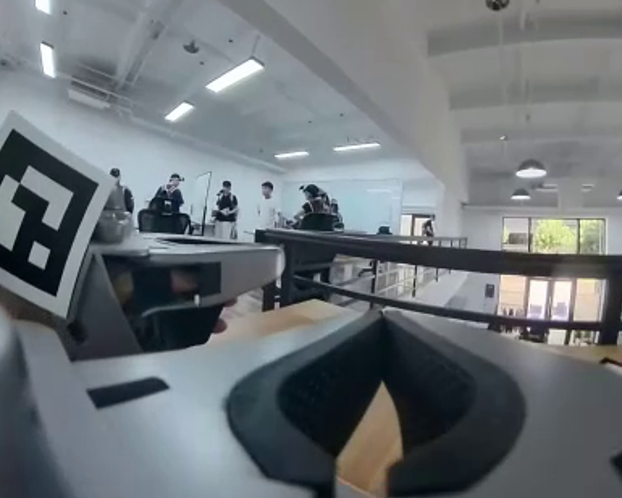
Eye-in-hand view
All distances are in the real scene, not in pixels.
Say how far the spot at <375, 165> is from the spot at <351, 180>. 2.3 feet
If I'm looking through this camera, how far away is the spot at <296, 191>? 20.4 feet
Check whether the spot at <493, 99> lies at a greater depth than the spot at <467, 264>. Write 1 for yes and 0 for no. 1
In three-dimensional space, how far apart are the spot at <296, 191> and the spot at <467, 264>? 18.9 feet
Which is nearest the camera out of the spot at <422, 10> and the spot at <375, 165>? the spot at <422, 10>
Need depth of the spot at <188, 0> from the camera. 6.9 feet
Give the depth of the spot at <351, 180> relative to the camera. 18.8 feet
